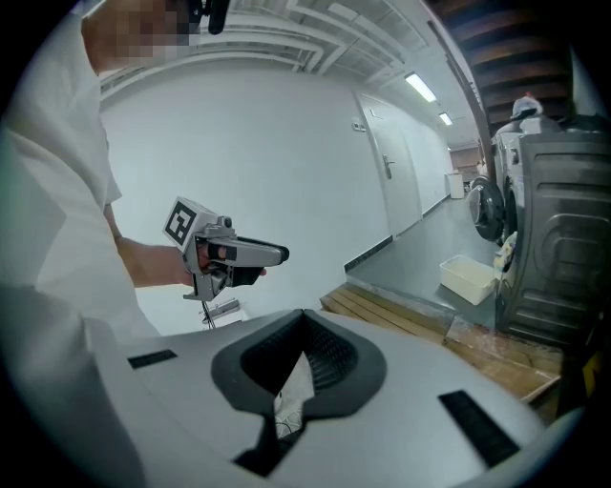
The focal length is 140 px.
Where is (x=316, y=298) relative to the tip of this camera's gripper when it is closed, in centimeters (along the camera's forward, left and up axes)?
(120.8, -10.9, -49.7)

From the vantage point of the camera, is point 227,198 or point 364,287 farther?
point 364,287

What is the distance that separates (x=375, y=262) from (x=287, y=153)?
1.350m

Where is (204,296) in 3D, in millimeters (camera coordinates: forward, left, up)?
(193, 161, -89)

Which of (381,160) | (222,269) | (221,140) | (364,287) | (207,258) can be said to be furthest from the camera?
(381,160)

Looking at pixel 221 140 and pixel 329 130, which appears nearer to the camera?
pixel 221 140

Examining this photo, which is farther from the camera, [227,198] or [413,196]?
[413,196]

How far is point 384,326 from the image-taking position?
2.637 ft

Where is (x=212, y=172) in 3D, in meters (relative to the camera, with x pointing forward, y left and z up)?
(0.859, 0.662, 0.486)

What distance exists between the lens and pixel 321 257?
129.9 cm

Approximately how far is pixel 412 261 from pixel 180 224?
5.294 ft

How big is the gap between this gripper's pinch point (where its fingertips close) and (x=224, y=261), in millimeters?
133

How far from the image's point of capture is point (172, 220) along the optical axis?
0.169 m

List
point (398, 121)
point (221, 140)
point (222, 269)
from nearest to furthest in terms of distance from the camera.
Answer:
point (222, 269) < point (221, 140) < point (398, 121)

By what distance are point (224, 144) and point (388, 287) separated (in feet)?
5.470

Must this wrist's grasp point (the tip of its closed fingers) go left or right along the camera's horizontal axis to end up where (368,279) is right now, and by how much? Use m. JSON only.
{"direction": "right", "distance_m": 0.563}

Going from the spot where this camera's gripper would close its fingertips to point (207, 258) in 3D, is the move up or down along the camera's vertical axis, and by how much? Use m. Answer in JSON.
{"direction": "up", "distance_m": 0.028}

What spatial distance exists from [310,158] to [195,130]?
3.192 feet

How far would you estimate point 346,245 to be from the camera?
142.0 cm

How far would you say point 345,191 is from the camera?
1.367 m

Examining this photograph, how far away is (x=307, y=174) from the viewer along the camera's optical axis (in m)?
1.179

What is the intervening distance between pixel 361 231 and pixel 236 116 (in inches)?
62.66

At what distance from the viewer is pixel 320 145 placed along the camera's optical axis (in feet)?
3.965

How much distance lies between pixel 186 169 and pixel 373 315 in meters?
1.707

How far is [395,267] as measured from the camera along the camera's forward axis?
1.226 meters

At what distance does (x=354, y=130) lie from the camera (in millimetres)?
1385

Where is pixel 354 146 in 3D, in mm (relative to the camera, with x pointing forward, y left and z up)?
(1396, -547, 1069)
